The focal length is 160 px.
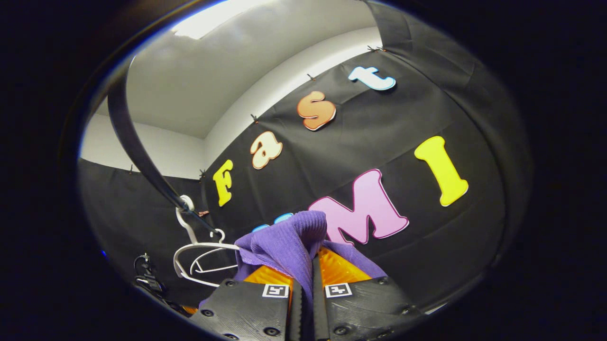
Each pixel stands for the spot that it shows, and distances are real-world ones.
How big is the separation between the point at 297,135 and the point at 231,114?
5.569 ft

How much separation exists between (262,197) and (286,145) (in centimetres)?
32.5

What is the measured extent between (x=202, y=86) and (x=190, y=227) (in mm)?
2271

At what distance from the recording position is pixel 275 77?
1543mm

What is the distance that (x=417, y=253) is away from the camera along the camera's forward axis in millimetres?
346

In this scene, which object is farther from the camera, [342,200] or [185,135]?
[185,135]

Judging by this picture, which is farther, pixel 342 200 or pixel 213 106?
pixel 213 106

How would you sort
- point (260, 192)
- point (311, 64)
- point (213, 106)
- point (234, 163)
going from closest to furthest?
1. point (260, 192)
2. point (234, 163)
3. point (311, 64)
4. point (213, 106)

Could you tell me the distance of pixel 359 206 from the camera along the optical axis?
0.495 meters

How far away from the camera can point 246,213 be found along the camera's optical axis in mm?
785

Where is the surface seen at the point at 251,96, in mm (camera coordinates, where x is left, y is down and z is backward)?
(720, -1194, -1692)

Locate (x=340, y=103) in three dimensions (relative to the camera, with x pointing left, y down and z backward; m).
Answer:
(-0.171, -0.386, -0.637)

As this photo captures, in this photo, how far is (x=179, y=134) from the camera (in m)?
1.775

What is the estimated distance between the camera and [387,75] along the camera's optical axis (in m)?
0.523

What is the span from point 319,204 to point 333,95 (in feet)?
1.987

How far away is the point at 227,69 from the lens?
1.331 m

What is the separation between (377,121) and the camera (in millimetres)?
532
